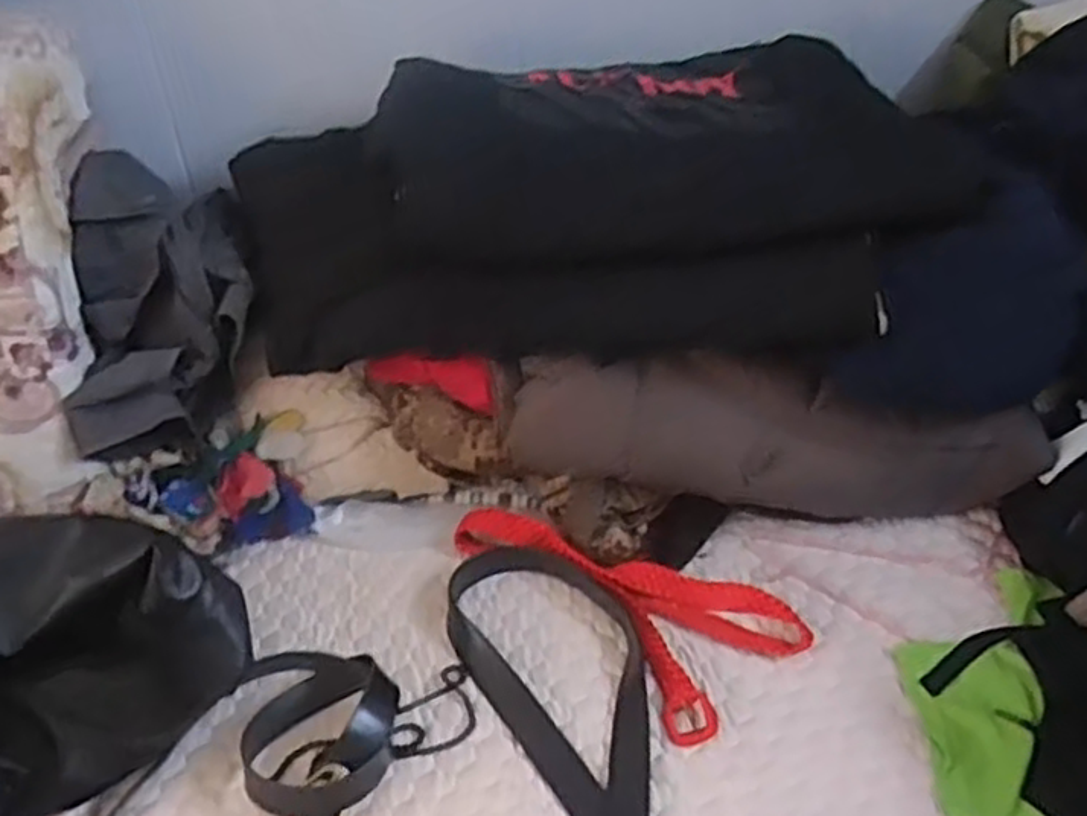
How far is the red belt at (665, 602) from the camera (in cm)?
87.5
